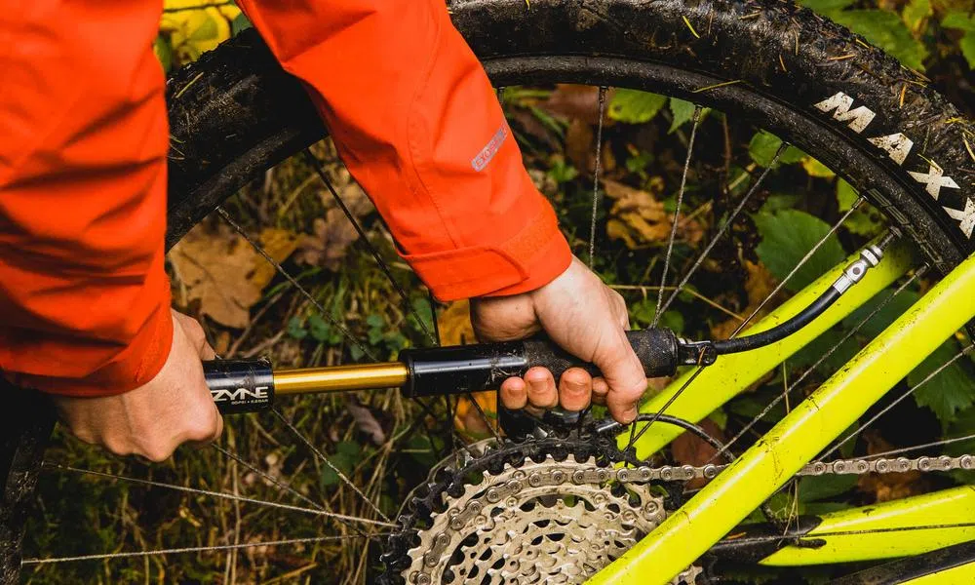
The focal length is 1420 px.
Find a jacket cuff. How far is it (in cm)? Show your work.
Pixel: (498, 263)
Edges: (424, 281), (566, 246)
Size in the image = sqrt((566 - 424)^2 + (281 - 246)^2) = 146 px
True size: about 8.3 cm
Distance = focal length * true size / size in the image = 1420 * 8.3 / 146 = 80.7 cm
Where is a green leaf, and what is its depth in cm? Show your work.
Pixel: (885, 34)
Edges: (834, 13), (925, 57)
Size in the image = sqrt((925 - 834)^2 + (57 - 13)^2) = 101 px
True size: about 7.7 cm
Distance = focal length * true size / size in the image = 1420 * 7.7 / 101 = 108.3 cm
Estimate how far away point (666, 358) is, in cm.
85.0
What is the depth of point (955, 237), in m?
0.88
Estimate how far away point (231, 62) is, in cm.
82.6
